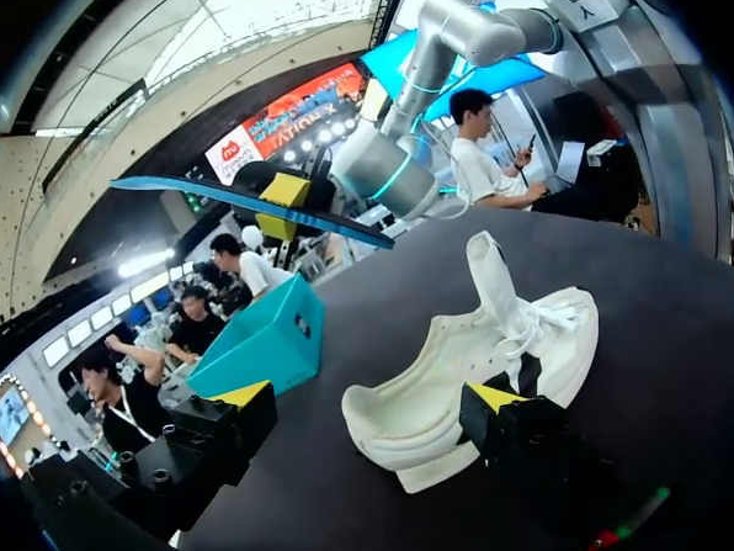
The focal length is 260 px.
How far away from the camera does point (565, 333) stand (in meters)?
0.183

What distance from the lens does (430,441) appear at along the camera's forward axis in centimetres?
16.8

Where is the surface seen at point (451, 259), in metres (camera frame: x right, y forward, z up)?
(0.207, 0.618, 0.040)

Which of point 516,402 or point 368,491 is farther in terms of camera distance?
point 368,491

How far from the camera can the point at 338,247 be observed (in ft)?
12.174

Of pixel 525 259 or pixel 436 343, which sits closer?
pixel 436 343

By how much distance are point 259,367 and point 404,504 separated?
0.383 metres

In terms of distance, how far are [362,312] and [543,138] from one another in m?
1.754

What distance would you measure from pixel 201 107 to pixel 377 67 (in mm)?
4933

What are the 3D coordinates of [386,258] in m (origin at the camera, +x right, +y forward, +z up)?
(0.068, 0.932, 0.062)

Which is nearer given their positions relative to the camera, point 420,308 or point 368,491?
point 368,491

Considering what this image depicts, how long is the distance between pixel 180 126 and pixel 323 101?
10.891 feet

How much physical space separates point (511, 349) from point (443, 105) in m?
1.635

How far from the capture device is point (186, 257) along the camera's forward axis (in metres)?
5.389

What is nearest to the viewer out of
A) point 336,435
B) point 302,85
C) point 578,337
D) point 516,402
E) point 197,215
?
point 516,402

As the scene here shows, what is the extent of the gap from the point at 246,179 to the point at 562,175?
153.9 centimetres

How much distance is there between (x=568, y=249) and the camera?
36.5 centimetres

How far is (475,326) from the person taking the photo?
0.223 meters

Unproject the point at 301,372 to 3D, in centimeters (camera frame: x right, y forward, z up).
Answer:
(-13.1, 48.0, -19.2)

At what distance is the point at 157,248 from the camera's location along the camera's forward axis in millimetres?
4978

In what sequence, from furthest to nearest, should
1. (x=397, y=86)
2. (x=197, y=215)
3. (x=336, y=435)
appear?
(x=197, y=215) > (x=397, y=86) > (x=336, y=435)

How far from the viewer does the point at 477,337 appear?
223 millimetres

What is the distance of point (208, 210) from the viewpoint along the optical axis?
210.79 inches
